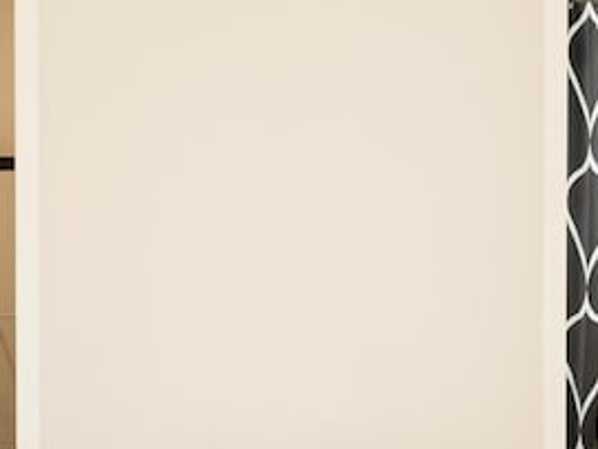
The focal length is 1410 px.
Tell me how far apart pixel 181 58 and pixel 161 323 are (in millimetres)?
713

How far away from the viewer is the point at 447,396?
3.80 metres

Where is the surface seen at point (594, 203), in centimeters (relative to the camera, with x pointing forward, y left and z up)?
(515, -107, 8)

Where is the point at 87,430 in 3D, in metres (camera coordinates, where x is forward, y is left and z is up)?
(3.80, 0.57, -0.56)

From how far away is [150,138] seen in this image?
12.5 feet

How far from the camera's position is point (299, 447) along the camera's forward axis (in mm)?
3804

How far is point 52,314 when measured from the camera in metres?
3.81

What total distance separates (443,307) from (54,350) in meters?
1.06

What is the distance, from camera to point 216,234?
3.82 metres

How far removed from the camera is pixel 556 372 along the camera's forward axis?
3.78m

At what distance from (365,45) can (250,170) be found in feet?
1.49

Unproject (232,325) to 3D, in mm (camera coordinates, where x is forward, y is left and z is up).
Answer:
(3818, 181, -274)

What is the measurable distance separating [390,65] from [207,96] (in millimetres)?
496

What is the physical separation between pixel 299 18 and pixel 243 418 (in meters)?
1.09

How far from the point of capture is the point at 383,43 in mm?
3812

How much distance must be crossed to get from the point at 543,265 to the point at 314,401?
0.71 m

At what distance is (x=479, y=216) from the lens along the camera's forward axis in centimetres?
381

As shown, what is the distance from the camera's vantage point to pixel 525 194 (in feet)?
12.5
